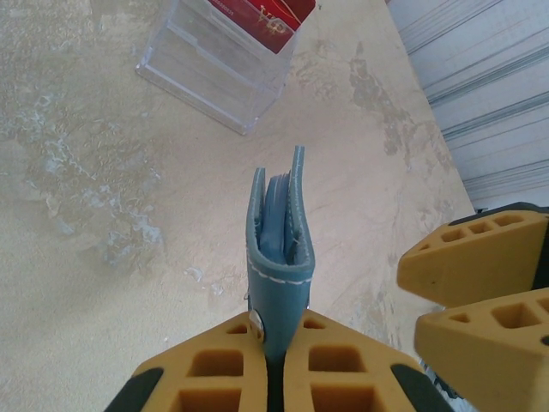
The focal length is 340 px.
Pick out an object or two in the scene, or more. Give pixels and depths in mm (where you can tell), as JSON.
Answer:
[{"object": "blue wallet", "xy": [280, 249], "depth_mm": 80}, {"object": "clear case", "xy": [214, 69]}, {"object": "credit cards", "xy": [262, 15], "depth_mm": 283}]

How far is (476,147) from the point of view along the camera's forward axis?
2.146ft

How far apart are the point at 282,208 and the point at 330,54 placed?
403 millimetres

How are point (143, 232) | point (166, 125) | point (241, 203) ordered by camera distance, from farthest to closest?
point (241, 203) > point (166, 125) > point (143, 232)

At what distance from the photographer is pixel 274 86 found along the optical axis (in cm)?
34.9

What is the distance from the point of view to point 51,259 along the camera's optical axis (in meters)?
0.194

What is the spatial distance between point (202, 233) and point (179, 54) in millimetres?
153

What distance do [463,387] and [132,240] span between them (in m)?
0.199

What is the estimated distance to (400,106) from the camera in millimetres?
532

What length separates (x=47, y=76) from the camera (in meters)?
0.213

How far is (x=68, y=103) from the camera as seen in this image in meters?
0.217

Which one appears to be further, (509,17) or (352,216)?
(509,17)

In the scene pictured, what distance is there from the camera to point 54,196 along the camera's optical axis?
20.1 centimetres

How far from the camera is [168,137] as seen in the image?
0.849ft

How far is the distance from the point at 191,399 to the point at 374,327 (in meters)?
0.352

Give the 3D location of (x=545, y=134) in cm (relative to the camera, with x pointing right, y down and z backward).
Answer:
(48.0, -12.1, -57.9)

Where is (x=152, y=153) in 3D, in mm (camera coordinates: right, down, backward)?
(-88, -38, -248)

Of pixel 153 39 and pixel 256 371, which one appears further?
pixel 153 39
